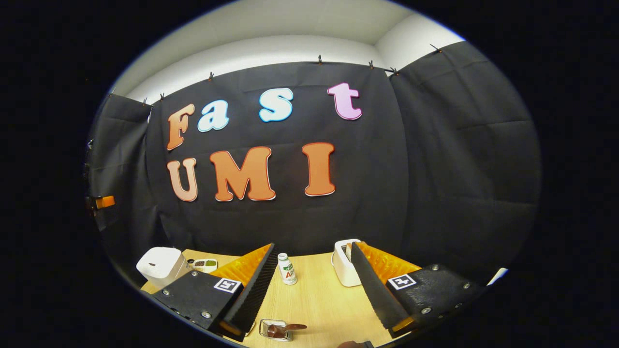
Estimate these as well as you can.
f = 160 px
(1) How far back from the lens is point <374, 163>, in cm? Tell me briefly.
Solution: Point <374, 163> sits 81.4 cm from the camera.
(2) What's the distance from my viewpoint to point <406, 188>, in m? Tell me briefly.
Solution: Point <406, 188> has a depth from the camera of 0.835 m.
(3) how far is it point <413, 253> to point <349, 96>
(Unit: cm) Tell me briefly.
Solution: The distance from point <413, 253> to point <349, 96> is 117.2 cm.
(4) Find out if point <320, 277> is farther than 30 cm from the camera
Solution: yes
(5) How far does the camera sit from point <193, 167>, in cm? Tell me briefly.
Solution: In this image, the depth of point <193, 167> is roughly 73.4 cm.
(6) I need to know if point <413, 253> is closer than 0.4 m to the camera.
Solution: no
